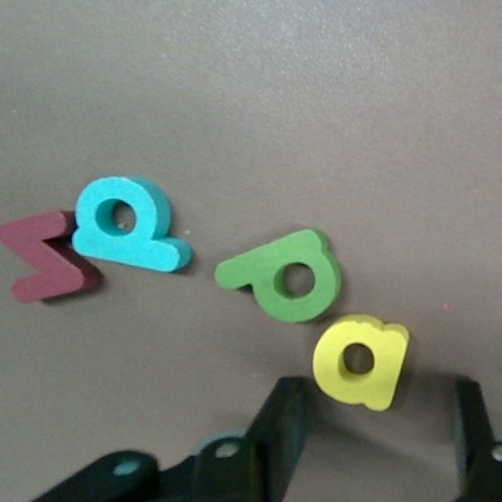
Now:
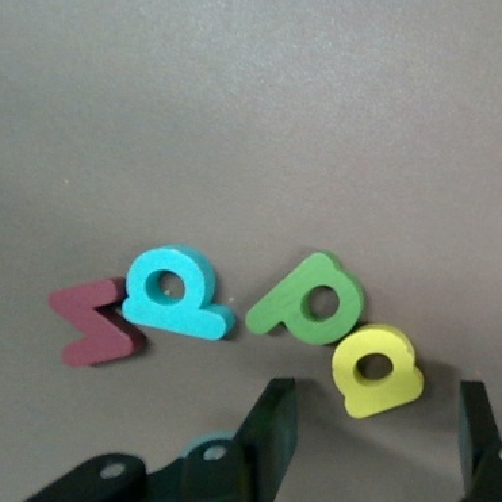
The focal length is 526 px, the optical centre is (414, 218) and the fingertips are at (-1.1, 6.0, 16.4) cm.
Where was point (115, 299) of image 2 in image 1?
[65, 231]
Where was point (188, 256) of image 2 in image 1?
[140, 185]
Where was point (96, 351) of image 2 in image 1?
[47, 285]
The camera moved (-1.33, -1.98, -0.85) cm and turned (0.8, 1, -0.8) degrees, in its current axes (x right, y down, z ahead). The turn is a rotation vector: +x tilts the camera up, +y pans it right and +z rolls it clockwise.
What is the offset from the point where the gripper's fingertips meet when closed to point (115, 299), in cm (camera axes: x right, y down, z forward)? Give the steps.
Match in image 1: (65, 231)
Lens distortion: small
Corrected for the turn = (65, 231) rotated by (-0.8, -1, 0.8) degrees = (51, 234)
Shift in y = 234 - 299 = -65 px
Pixels from centre = 234 - 218 = 16 px
Depth = (focal length * move down - pixels from centre * move ahead) / shift = (526 * (-1.98) - 16 * (-0.85)) / (-65) = (-1041.48 - (-13.6)) / (-65) = -1027.88 / (-65) = 15.8 cm
Right of the camera = (x - centre x) * depth / focal length = (115 - 414) * 15.8 / 526 = -9.0 cm
Down from the camera = (y - centre y) * depth / focal length = (299 - 218) * 15.8 / 526 = 2.4 cm
Offset = (right, down, depth) - fingertips = (-9.0, 2.4, 15.8) - (-1.1, 6.0, 16.4) = (-7.9, -3.6, -0.6) cm
Would closing now pinch that exact spot? no
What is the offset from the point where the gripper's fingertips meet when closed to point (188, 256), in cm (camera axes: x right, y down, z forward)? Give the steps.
Match in image 1: (140, 185)
Lens distortion: small
Corrected for the turn = (140, 185) rotated by (-0.8, -1, 0.8) degrees = (129, 188)
Shift in y = 188 - 256 = -68 px
Pixels from centre = 188 - 218 = -30 px
Depth = (focal length * move down - pixels from centre * move ahead) / shift = (526 * (-1.98) - (-30) * (-0.85)) / (-68) = (-1041.48 - 25.5) / (-68) = -1066.98 / (-68) = 15.7 cm
Right of the camera = (x - centre x) * depth / focal length = (188 - 414) * 15.7 / 526 = -6.7 cm
Down from the camera = (y - centre y) * depth / focal length = (256 - 218) * 15.7 / 526 = 1.1 cm
Offset = (right, down, depth) - fingertips = (-6.7, 1.1, 15.7) - (-1.1, 6.0, 16.4) = (-5.6, -4.9, -0.7) cm
Would closing now pinch that exact spot? no
